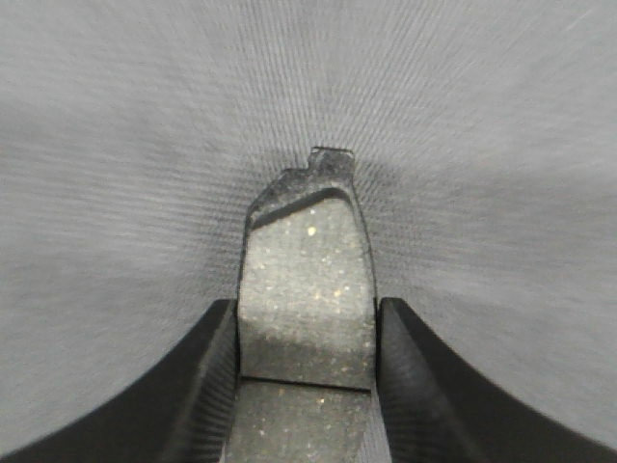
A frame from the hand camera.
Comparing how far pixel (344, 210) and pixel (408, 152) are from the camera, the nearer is pixel (344, 210).
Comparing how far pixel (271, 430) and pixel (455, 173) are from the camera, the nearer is pixel (271, 430).
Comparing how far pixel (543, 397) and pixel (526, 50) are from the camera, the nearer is pixel (526, 50).
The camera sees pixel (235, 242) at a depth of 0.145 meters.
